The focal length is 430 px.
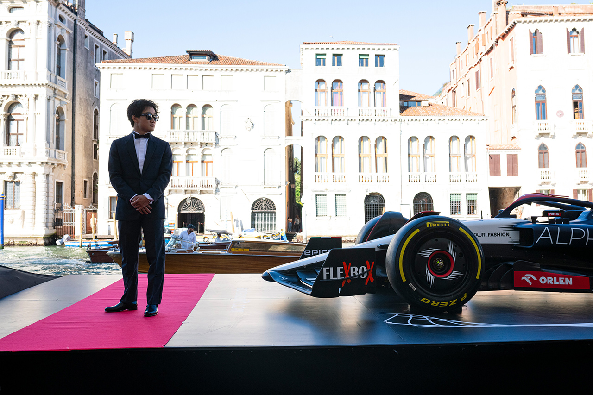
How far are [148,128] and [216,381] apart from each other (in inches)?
80.1

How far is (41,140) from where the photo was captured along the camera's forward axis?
28.5m

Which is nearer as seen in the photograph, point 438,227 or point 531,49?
point 438,227

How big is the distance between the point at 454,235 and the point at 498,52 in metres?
34.4

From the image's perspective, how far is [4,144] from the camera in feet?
93.7

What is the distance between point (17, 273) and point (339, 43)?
28816 millimetres

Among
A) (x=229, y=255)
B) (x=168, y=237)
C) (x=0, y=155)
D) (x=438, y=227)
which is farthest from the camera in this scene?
(x=0, y=155)

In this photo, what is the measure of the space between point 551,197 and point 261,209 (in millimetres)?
26579

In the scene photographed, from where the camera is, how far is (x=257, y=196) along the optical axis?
99.0 ft

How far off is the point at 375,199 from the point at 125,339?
94.0 ft

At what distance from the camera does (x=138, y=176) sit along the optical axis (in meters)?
3.38

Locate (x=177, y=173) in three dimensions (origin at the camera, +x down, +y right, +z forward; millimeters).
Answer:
(-1700, -8421, 30266)

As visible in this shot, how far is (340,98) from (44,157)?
2036 centimetres

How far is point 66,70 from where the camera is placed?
30969 millimetres

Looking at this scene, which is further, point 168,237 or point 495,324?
point 168,237

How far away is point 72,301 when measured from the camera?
149 inches

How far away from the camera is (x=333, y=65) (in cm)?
3064

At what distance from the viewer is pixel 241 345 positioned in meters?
2.42

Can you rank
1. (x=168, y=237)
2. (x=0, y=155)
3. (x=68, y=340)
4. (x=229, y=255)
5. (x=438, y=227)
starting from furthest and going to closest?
(x=0, y=155) → (x=168, y=237) → (x=229, y=255) → (x=438, y=227) → (x=68, y=340)

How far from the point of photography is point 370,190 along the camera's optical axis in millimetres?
30031

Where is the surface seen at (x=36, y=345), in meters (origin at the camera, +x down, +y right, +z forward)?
(0.84, -1.47, 2.43)

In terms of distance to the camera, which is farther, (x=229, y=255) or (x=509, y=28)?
(x=509, y=28)

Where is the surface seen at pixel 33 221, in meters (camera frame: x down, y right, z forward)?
(1.59, -17.40, 28.33)
